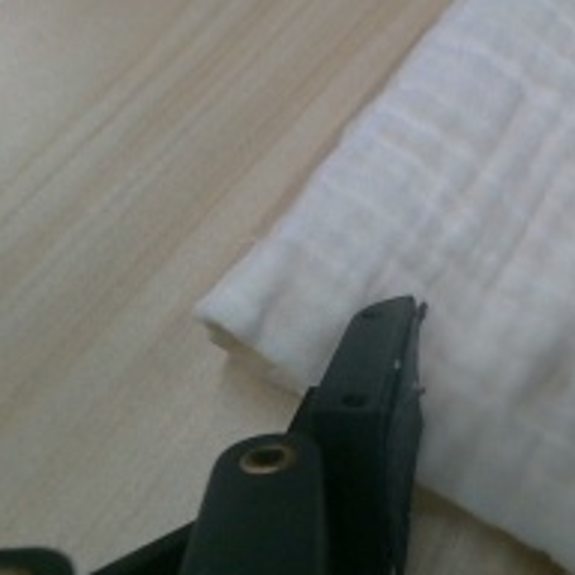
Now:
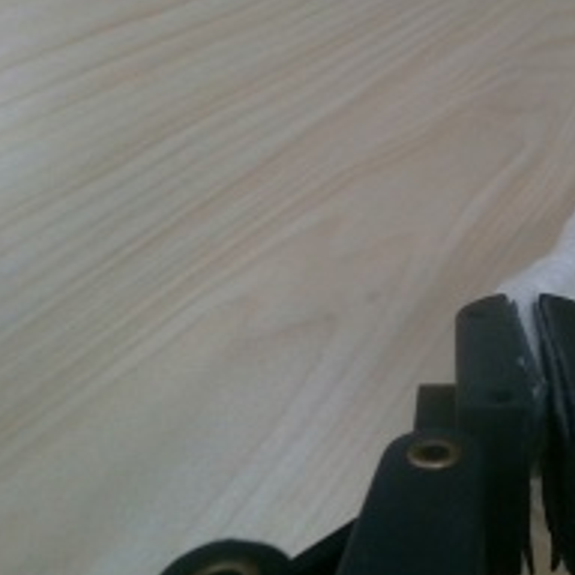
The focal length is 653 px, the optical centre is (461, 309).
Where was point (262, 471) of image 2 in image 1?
[123, 103]
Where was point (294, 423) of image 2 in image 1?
[160, 61]
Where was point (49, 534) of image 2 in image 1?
out of view
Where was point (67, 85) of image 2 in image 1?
out of view
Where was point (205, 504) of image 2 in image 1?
[61, 131]
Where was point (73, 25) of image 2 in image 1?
out of view
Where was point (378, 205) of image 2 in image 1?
out of view
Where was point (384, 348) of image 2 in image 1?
out of view
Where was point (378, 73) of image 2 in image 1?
out of view
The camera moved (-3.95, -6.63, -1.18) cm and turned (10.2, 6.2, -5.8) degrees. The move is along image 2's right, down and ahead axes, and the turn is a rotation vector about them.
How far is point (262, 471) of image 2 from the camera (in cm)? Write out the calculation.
In image 1: (123, 103)
Lens distortion: small
With the camera's turn undone = (123, 103) rotated by (-10.2, -6.2, 5.8) degrees = (63, 180)
Parallax in y = 180 - 471 = -291 px
Pixels from centre = 180 - 309 = -129 px
Depth = (focal length × move down - pixels from centre × move ahead) / parallax = (653 × (-6.63) - (-129) × (-1.18)) / (-291) = (-4329.39 - 152.22) / (-291) = -4481.61 / (-291) = 15.4 cm
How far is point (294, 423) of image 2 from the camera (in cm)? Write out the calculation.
In image 1: (160, 61)
Lens distortion: small
With the camera's turn undone = (160, 61) rotated by (-10.2, -6.2, 5.8) degrees = (111, 145)
Parallax in y = 145 - 423 = -278 px
Pixels from centre = 145 - 309 = -164 px
Depth = (focal length × move down - pixels from centre × move ahead) / parallax = (653 × (-6.63) - (-164) × (-1.18)) / (-278) = (-4329.39 - 193.52) / (-278) = -4522.91 / (-278) = 16.3 cm
